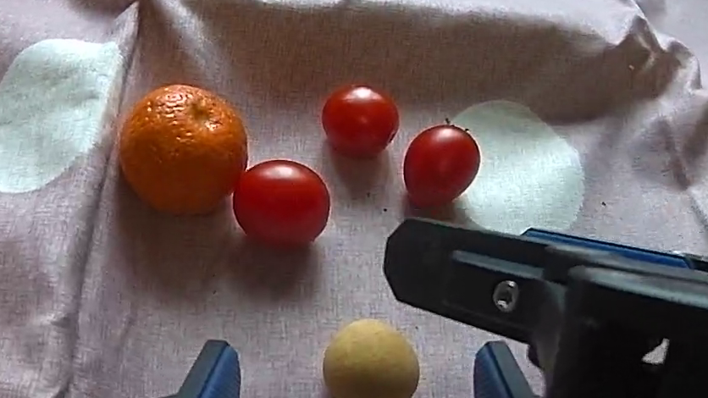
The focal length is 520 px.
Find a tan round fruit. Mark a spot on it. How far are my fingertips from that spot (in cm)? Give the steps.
Where the fingertips would meet: at (364, 357), depth ≈ 13.1 cm
Tan round fruit: at (370, 367), depth ≈ 13.5 cm
Forward = object depth - fingertip depth = 13.5 - 13.1 = 0.4 cm
Right of the fingertips ≈ 0.2 cm
Down from the fingertips ≈ 0.4 cm
Straight-line distance = √(forward² + right² + down²) = √(0.4² + 0.2² + 0.4²) = 0.6 cm
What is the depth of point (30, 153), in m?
0.146
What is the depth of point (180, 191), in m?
0.150
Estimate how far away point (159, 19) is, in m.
0.180
